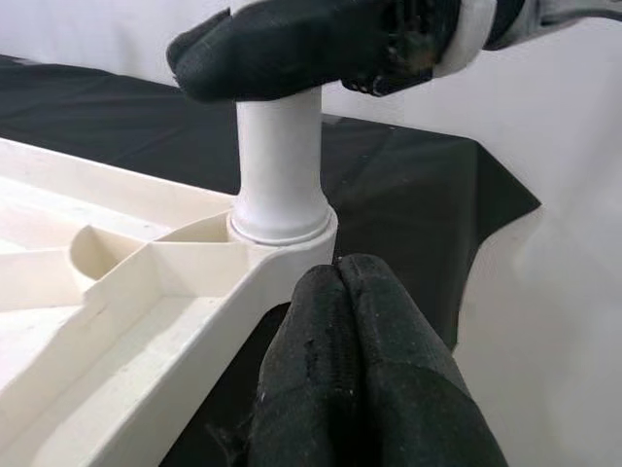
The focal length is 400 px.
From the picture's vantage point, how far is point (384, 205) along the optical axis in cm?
34.3

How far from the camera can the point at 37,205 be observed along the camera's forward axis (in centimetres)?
27.7

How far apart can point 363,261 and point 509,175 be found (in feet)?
1.409

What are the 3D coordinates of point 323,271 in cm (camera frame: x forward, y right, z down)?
(8.9, 0.2, 0.9)

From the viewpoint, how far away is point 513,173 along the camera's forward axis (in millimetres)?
461

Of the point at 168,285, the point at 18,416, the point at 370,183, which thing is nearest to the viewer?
the point at 18,416

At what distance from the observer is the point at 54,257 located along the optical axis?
0.220 meters

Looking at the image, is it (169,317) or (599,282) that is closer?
(169,317)

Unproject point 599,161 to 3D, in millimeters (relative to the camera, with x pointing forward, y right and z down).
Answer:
(418, 303, -76)

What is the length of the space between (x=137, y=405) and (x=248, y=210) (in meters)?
0.110

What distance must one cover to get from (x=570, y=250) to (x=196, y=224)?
0.448 m

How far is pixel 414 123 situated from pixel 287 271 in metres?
0.340

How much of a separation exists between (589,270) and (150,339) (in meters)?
0.498

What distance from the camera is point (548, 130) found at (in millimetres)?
427

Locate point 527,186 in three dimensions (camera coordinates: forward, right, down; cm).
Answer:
(46.1, 25.0, -5.4)

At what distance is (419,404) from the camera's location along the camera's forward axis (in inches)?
2.21

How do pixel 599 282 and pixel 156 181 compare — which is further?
pixel 599 282

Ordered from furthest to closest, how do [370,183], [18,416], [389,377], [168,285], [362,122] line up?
[362,122]
[370,183]
[168,285]
[18,416]
[389,377]

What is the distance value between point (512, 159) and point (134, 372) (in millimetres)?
441

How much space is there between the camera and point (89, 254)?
0.765 ft

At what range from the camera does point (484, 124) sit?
17.82 inches

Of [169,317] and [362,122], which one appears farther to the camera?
[362,122]

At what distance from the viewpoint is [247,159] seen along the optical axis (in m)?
0.201
